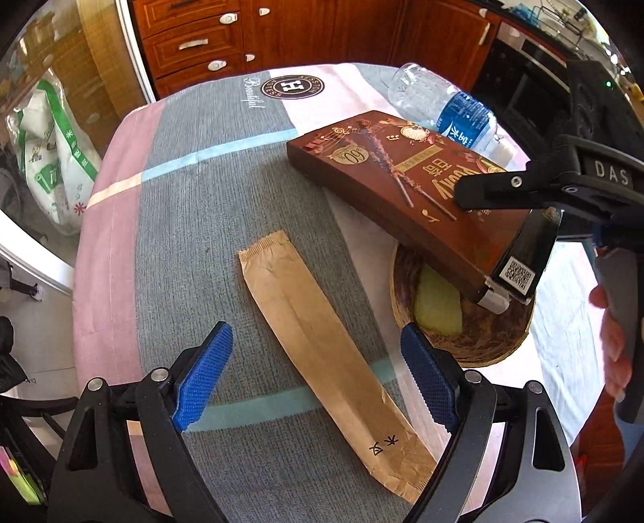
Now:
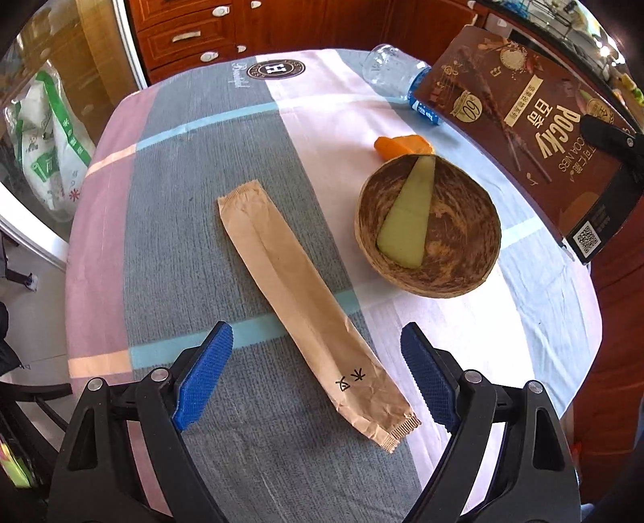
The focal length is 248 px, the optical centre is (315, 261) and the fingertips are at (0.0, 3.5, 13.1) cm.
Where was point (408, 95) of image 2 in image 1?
[438, 122]
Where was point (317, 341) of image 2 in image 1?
[352, 411]
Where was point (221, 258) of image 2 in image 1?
[248, 325]
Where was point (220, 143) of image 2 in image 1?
[236, 178]
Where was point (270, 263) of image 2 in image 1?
[303, 333]
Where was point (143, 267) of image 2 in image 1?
[158, 327]
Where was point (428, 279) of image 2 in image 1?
[471, 342]
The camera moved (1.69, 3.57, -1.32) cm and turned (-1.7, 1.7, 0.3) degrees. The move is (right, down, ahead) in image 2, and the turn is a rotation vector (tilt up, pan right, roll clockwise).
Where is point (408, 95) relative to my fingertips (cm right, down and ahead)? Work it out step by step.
In image 1: (438, 122)
Lens distortion: too large to triangulate
Depth by eye ≈ 22.3 cm
Right of the camera ≈ 10.7 cm
Down from the camera ≈ -19.0 cm
From the fingertips = (right, down, depth) - fingertips = (10.7, -19.0, 22.3) - (0.0, 3.5, 13.1) = (10.7, -22.5, 9.2) cm
If I closed now, would that point be between the fingertips? no
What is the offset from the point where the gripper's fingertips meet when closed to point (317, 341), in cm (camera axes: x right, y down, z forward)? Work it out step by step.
In image 1: (352, 411)
Lens distortion: too large to triangulate
Depth by eye ≈ 13.5 cm
Right of the camera = (x - centre x) * depth / focal length = (317 - 315) * 13.5 / 248 = 0.1 cm
Down from the camera = (y - centre y) * depth / focal length = (341 - 261) * 13.5 / 248 = 4.4 cm
From the fingertips = (right, down, depth) - fingertips = (0.1, 4.4, 13.5) - (0.0, 3.5, 13.1) = (0.1, 0.9, 0.4) cm
If I closed now, would that point be between the fingertips? maybe
